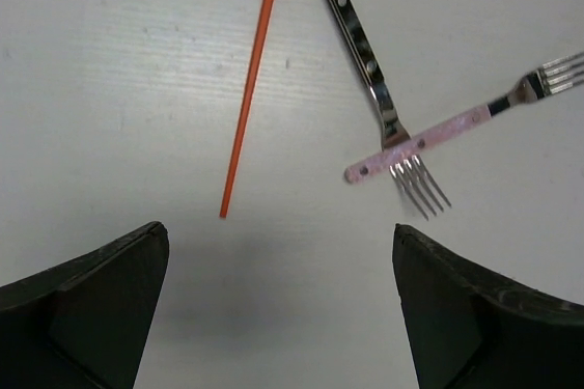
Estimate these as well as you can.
The Euclidean distance from the gripper fingertips to the fork located at 564,74 is 29.3 centimeters.
The orange chopstick located at 265,2 sits 17.5 centimeters from the gripper's fingertips.
